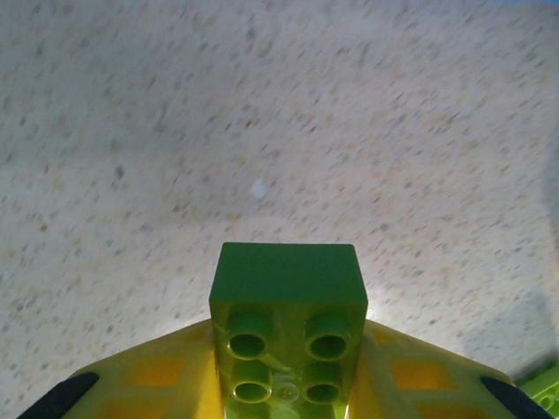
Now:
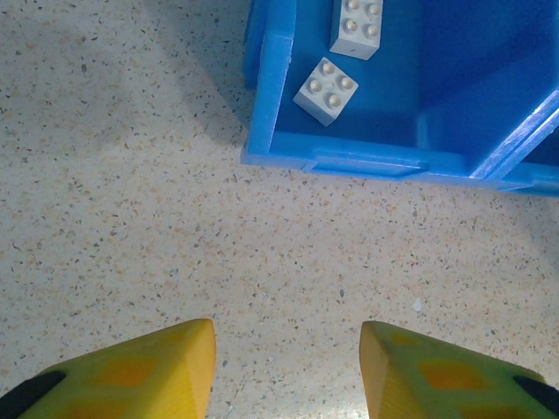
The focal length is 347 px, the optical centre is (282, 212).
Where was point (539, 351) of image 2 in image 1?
[452, 251]
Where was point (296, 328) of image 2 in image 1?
[44, 228]
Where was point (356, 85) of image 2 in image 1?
out of view
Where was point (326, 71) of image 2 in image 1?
out of view
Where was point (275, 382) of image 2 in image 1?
[21, 307]
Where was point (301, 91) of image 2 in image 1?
out of view
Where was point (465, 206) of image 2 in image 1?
[348, 21]
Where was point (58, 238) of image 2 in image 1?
out of view
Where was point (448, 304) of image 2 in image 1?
[312, 188]
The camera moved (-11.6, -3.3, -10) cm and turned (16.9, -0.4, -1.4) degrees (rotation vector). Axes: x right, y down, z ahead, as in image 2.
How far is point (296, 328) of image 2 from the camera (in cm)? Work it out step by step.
Match in image 1: (44, 228)
Lens distortion: small
With the camera's turn undone = (44, 228) rotated by (-16.9, 0.4, 1.4) degrees = (32, 328)
Shift in x = 32 − 296 = -264 px
Pixels from centre = 32 − 282 = -250 px
Depth = (focal length × move right − pixels from centre × move ahead) ÷ shift = (347 × (-11.6) − (-250) × (-10)) ÷ (-264) = (-4025.2 − 2500) ÷ (-264) = -6525.2 ÷ (-264) = 24.7 cm
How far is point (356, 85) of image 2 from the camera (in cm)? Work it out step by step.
Match in image 1: out of view, so can't triangulate
Estimated depth ≈ 24.0 cm
